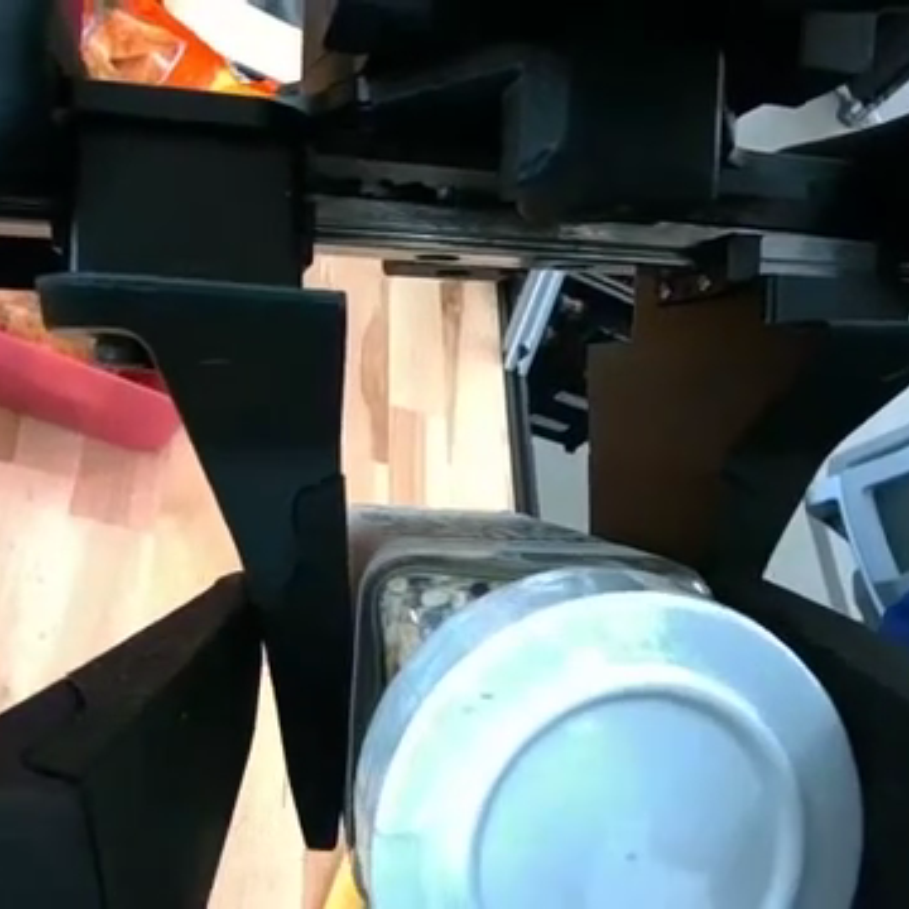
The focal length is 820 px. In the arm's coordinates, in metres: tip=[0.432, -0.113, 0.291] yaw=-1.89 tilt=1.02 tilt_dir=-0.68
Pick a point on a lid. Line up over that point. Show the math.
Lid: pixel (622, 771)
Spot straight below the gripper: (484, 604)
Error right in the image ≈ -0.009 m, ignoring height (the point only appears right of the landing spot because of the viewpoint)
Error up in the image ≈ -0.028 m
Image right, in the arm's axes = (cos(yaw), sin(yaw)) = (cos(-1.89), sin(-1.89)) = (-0.314, -0.949)
Image up, in the arm's axes = (-sin(yaw), cos(yaw)) = (0.949, -0.314)
Move = error right × image right + error up × image up = -0.009 × (-0.314, -0.949) + (-0.028) × (0.949, -0.314) = (-0.024, 0.017) m
Goal = tip + move = (0.432, -0.113) + (-0.024, 0.017) = (0.408, -0.096) m
Distance to move = √((-0.024)² + 0.017²) = 0.029 m
Already lined up (within 0.02 m)? 0.029 ≥ 0.02, so no
